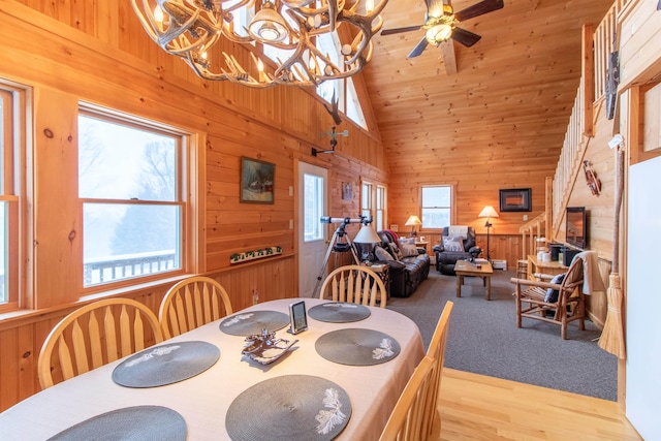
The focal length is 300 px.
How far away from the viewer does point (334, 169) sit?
5012mm

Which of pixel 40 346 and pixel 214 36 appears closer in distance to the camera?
pixel 214 36

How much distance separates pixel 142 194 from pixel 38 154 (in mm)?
679

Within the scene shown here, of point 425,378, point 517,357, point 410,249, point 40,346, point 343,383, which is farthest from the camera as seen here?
point 410,249

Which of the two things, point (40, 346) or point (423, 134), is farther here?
point (423, 134)

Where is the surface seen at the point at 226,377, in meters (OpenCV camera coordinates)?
(-0.38, 0.58, 1.12)

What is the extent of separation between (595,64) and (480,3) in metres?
1.92

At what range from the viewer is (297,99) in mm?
3951

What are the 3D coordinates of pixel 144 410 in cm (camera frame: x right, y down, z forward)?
(-57, 58, 92)

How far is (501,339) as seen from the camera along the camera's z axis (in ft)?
10.2

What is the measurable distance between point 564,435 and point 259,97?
144 inches

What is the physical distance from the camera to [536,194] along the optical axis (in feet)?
22.0

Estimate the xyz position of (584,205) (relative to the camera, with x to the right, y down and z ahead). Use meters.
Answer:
(3.36, -0.21, 4.00)

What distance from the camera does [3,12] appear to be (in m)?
1.49

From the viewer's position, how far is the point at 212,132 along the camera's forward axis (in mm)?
2676

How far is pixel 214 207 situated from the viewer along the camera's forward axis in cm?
272

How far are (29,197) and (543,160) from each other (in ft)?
26.2

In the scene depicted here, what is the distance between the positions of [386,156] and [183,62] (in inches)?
232

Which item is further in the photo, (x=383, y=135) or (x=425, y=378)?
(x=383, y=135)

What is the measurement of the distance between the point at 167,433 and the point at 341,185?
15.4 feet

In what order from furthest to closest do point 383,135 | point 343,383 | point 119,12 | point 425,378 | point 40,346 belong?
point 383,135
point 119,12
point 40,346
point 343,383
point 425,378

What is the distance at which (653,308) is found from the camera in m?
1.59

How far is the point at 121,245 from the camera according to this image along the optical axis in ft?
6.98
